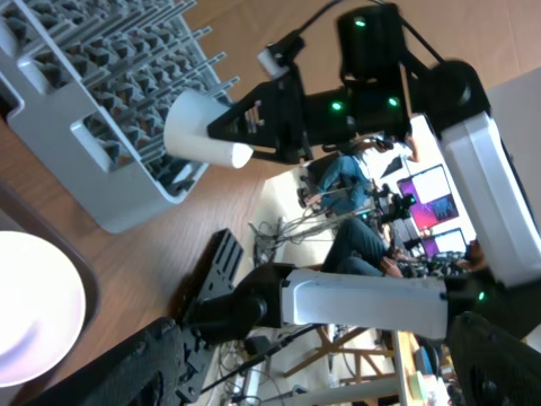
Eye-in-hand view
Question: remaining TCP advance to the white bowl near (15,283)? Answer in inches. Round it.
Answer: ~7 inches

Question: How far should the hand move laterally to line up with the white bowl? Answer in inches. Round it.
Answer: left 10 inches

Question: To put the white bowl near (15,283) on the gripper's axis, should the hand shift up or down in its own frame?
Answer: down

